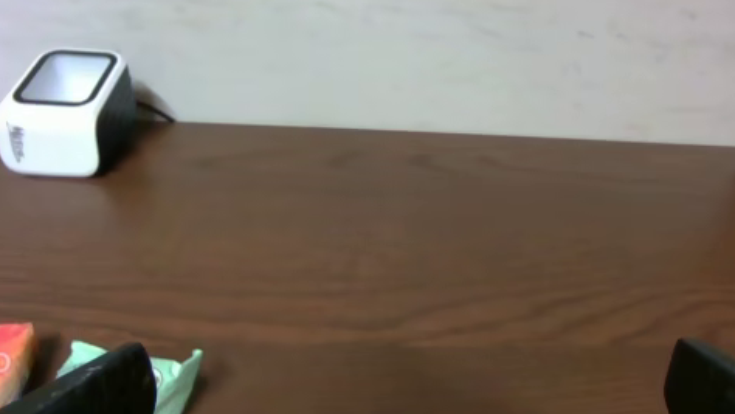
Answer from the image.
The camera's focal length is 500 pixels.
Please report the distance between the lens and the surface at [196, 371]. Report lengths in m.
Its depth is about 0.293 metres.
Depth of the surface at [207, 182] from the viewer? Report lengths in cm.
Around 49.1 centimetres.
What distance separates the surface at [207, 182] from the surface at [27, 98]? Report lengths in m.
It comes to 0.173 metres.
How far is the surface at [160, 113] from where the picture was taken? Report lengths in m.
That's 0.606 metres.
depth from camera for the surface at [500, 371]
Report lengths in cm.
About 30.2 centimetres.
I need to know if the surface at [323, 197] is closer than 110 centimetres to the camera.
yes
